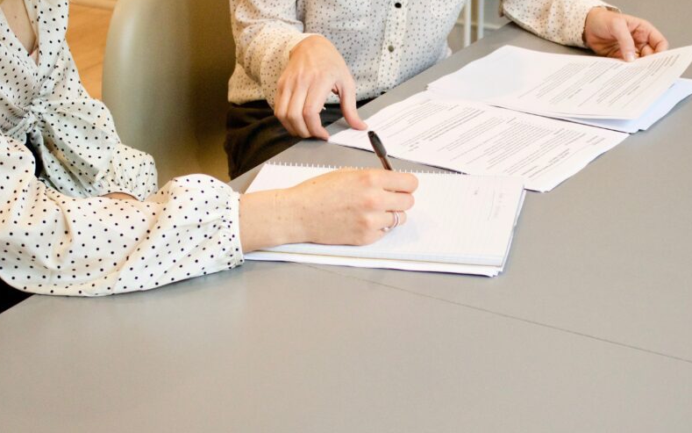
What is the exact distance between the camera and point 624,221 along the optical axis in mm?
975

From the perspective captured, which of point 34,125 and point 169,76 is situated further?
point 169,76

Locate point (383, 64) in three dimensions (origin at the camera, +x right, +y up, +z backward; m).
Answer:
(0.06, 0.26, -1.53)

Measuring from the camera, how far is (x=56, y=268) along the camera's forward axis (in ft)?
2.97

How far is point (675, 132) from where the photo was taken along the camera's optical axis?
3.86 feet

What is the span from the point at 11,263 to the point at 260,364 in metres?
0.30

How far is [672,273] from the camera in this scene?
2.88 feet

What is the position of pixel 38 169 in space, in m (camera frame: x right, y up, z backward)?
(-0.41, 0.06, -1.25)

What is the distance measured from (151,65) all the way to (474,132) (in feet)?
1.88

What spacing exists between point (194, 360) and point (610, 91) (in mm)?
771

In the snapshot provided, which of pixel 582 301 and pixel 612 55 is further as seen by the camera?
pixel 612 55

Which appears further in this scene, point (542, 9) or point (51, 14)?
point (542, 9)

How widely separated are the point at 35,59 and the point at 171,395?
610 mm

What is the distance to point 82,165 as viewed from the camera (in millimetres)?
1243

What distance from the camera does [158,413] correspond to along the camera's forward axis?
74 cm

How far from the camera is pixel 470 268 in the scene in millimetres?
904

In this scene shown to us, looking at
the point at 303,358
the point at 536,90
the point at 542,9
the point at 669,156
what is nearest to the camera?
the point at 303,358

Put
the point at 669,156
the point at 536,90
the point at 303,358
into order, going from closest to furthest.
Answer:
1. the point at 303,358
2. the point at 669,156
3. the point at 536,90

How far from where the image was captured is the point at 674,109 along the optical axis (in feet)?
4.09

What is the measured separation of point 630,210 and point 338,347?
1.29 feet

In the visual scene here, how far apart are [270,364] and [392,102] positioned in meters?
0.61

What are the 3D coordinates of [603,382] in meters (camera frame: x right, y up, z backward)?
(0.21, -0.14, -0.74)

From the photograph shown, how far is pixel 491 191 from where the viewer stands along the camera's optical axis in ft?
3.39
